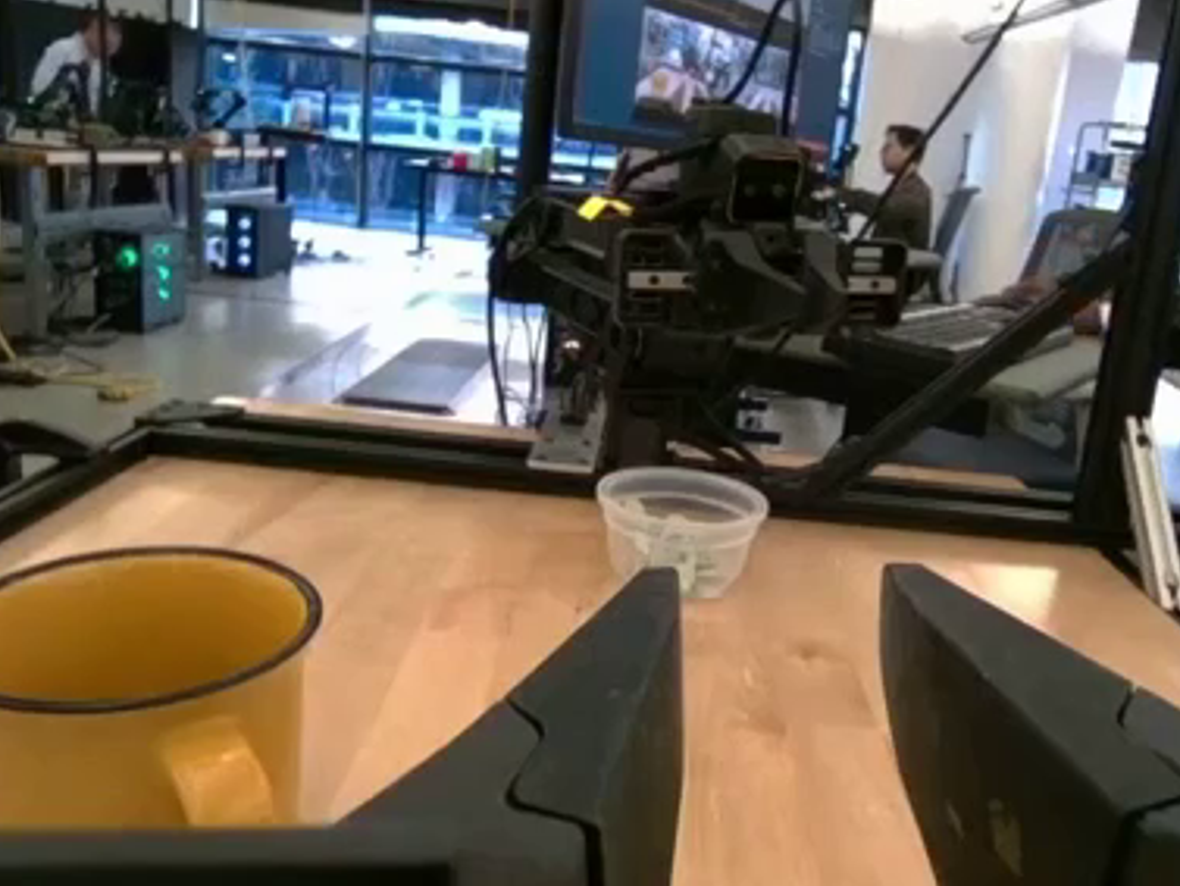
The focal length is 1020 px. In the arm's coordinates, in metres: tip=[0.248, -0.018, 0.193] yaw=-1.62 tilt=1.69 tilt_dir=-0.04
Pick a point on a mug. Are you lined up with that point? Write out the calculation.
Mug: at (114, 662)
Where the gripper would land if lowered straight down: below the image
Gap right in the image: about -0.202 m
Gap up in the image: about 0.235 m
Image right, in the arm's axes = (cos(yaw), sin(yaw)) = (cos(-1.62), sin(-1.62)) = (-0.049, -0.999)
Image up, in the arm's axes = (-sin(yaw), cos(yaw)) = (0.999, -0.049)
Move = gap right * image right + gap up * image up = -0.202 * (-0.049, -0.999) + 0.235 * (0.999, -0.049) = (0.245, 0.190) m
New position = tip + move = (0.248, -0.018) + (0.245, 0.190) = (0.493, 0.172) m
Length of the move = sqrt(0.245^2 + 0.190^2) = 0.310 m
Lined up (within 0.02 m)? 0.310 >= 0.02, so no
